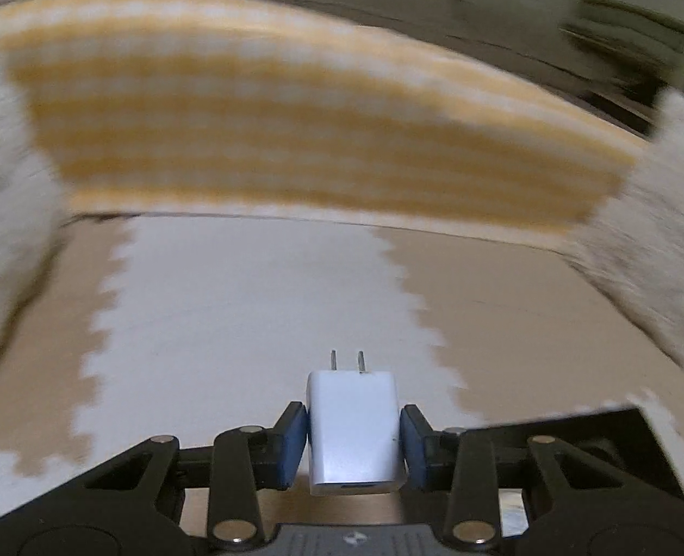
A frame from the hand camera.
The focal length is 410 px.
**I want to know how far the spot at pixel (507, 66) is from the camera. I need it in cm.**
Roughly 144.2 cm from the viewpoint.

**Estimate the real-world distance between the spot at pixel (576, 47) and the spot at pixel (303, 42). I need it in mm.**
Approximately 2155 mm.

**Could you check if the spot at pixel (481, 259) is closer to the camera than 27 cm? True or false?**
false

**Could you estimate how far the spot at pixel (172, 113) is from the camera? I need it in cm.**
The camera is 34.1 cm from the spot at pixel (172, 113).

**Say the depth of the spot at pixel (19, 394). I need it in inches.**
About 8.4 in.

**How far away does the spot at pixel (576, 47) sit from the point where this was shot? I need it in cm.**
About 167.8 cm from the camera.

